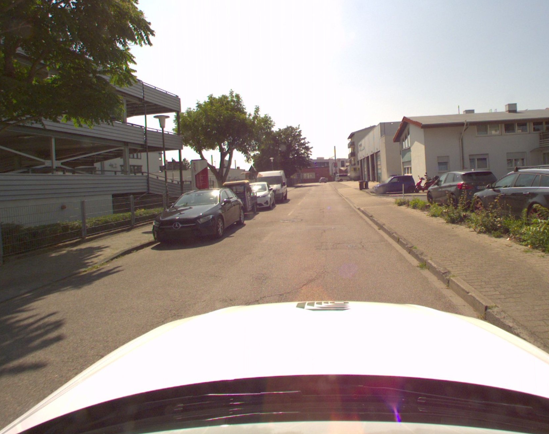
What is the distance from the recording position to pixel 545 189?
6.48 metres

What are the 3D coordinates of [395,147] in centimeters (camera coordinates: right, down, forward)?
(1636, -909, 4062)

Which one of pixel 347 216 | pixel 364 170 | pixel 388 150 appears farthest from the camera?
pixel 364 170

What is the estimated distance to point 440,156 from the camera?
2492 cm

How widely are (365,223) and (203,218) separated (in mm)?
5227

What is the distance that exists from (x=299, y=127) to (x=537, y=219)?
63940 mm

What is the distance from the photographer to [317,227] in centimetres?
1028

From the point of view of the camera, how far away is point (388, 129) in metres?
43.4

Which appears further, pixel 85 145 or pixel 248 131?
pixel 248 131

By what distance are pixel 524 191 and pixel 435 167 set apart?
19796 mm

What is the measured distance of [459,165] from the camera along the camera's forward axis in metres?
24.7

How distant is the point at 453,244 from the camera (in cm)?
596

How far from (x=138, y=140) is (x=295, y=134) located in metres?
46.7

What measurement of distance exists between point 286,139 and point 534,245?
62.9 m

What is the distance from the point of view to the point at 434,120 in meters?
25.5

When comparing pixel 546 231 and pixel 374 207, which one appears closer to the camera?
pixel 546 231

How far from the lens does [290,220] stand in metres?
12.4

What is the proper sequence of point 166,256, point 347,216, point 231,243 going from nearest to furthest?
1. point 166,256
2. point 231,243
3. point 347,216

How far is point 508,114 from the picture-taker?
25406 mm

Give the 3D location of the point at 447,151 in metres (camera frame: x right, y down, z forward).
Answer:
(14.50, -5.31, 24.78)

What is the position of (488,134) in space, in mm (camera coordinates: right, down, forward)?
(17937, -6680, 24126)

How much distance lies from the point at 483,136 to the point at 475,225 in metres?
22.1

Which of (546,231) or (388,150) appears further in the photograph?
(388,150)
